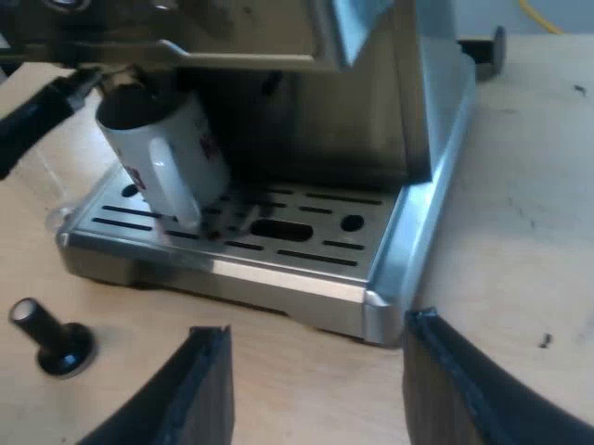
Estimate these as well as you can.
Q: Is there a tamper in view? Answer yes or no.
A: yes
